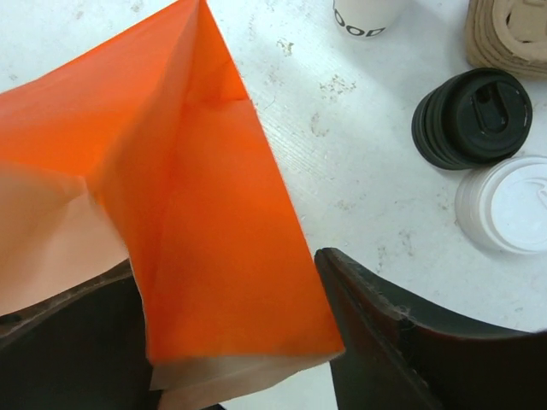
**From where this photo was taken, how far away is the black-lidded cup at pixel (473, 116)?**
33.3 cm

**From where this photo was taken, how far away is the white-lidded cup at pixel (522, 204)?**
33.9 cm

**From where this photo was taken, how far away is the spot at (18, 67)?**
40.0 cm

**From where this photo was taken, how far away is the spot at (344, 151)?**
40.0 cm

